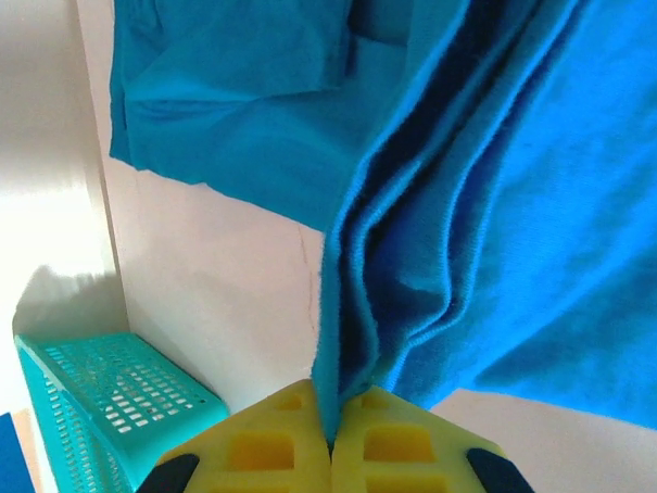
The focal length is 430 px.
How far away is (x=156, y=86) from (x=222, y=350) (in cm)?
21.8

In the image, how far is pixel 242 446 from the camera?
6.9cm

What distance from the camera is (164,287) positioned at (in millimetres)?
412

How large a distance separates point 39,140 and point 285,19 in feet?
1.08

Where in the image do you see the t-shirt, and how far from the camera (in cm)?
[543,204], 14.7 cm

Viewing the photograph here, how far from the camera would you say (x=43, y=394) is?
0.46 meters

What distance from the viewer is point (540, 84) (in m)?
0.13

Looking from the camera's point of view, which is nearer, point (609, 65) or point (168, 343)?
point (609, 65)

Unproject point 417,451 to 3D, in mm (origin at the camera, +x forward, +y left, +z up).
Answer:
(71, -15, -34)

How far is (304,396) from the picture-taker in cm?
8.3

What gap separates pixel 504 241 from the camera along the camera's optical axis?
0.15 meters

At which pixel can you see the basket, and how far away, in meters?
(98, 400), 0.349 meters

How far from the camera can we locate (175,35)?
0.27m

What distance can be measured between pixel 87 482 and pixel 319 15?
23.32 inches

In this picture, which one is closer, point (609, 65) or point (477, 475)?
point (477, 475)

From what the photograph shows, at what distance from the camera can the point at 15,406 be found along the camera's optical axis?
0.45 meters

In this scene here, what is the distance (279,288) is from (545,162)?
192mm

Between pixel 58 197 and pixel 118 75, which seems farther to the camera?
pixel 58 197

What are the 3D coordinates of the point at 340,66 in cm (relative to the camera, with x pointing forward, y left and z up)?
(19.2, -0.5, 8.1)
